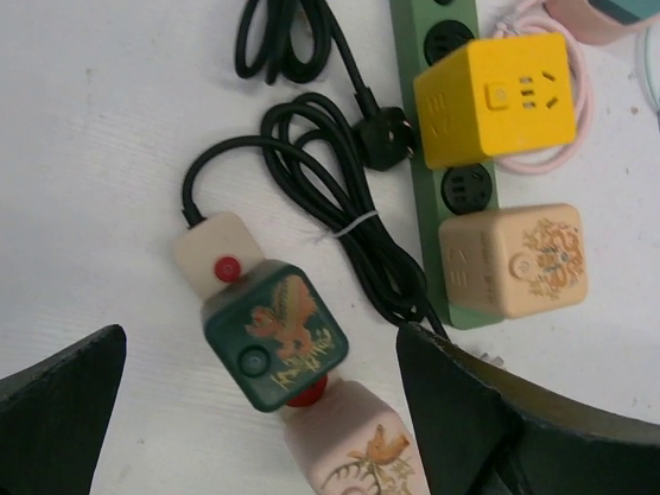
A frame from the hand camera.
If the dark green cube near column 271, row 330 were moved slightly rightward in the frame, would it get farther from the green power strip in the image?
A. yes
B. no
B
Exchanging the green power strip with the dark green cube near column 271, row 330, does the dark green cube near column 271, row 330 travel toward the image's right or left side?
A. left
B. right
B
